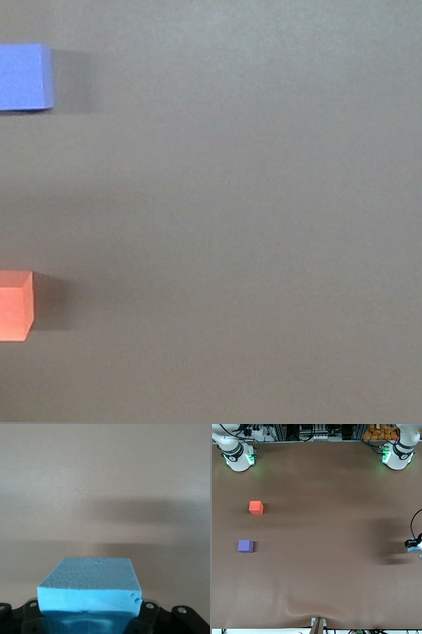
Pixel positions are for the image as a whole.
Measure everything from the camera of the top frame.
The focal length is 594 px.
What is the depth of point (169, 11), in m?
0.595
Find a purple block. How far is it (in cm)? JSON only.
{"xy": [16, 78], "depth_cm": 55.9}
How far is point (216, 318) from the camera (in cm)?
68.5
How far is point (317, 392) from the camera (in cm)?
71.1
